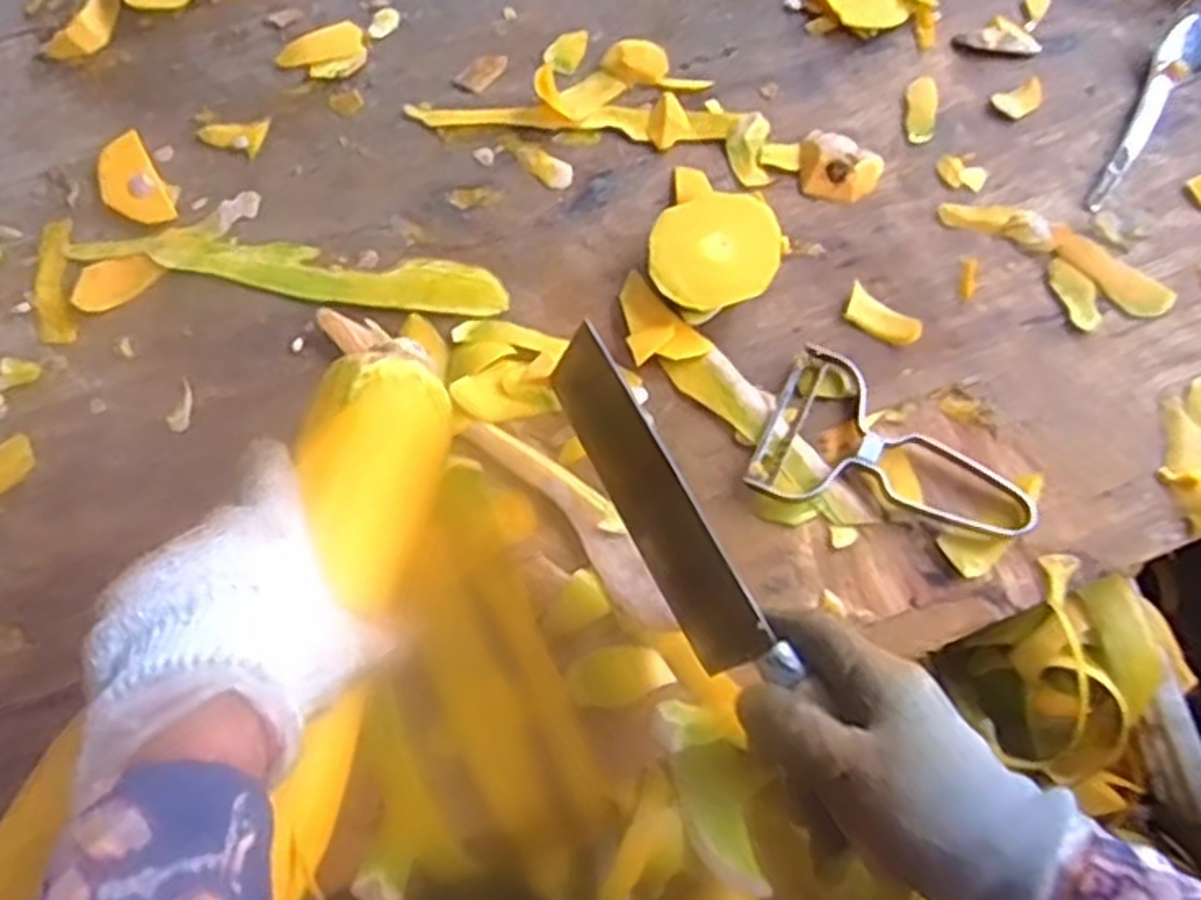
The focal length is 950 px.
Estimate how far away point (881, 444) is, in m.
0.52
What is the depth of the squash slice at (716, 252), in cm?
56.5
